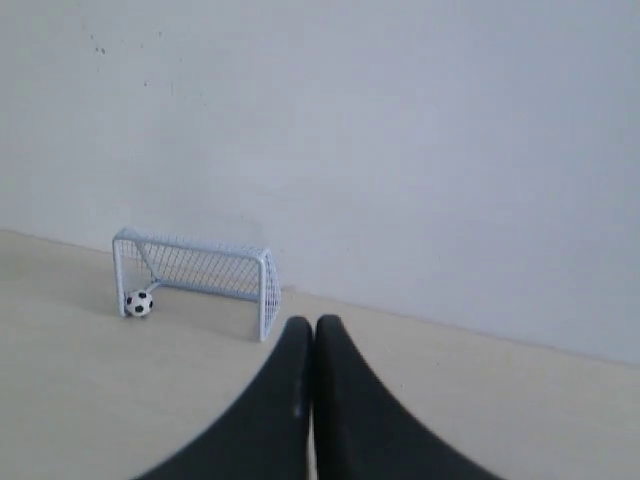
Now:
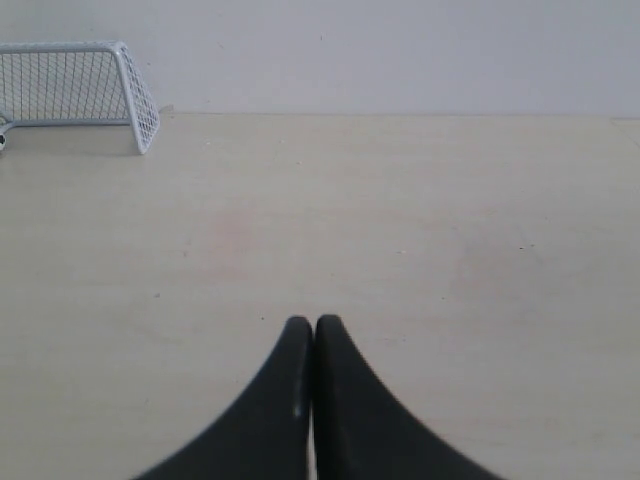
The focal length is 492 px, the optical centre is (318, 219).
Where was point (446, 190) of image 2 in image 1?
[553, 455]
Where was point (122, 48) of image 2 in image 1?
[266, 255]
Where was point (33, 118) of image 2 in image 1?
[177, 280]
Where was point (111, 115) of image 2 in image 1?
[242, 290]
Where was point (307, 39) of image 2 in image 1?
[426, 256]
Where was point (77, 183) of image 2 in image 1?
[204, 366]
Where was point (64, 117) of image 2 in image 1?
[202, 284]
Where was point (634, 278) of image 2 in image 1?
out of view
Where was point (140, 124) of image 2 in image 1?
[266, 314]
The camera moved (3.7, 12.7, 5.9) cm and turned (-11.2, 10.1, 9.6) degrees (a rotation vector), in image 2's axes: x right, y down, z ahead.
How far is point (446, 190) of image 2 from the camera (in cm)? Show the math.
Match in image 1: (553, 455)
Lens distortion: small
Without the rotation = (553, 455) rotated by (11.2, -10.1, -9.6) degrees = (467, 305)
Shift in y = 305 - 190 = 115 px
Pixels from centre = 305 - 219 = 86 px
Depth = (focal length × move down - pixels from centre × move ahead) / shift = (492 × 12.7 - 86 × 5.9) / 115 = (6248.4 - 507.4) / 115 = 5741 / 115 = 49.9 cm
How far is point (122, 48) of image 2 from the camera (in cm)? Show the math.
Match in image 1: (266, 255)
Lens distortion: small
Without the rotation = (266, 255) rotated by (11.2, -10.1, -9.6) degrees = (174, 174)
Shift in y = 174 - 48 = 126 px
Pixels from centre = 174 - 219 = -45 px
Depth = (focal length × move down - pixels from centre × move ahead) / shift = (492 × 12.7 - (-45) × 5.9) / 126 = (6248.4 - (-265.5)) / 126 = 6513.9 / 126 = 51.7 cm
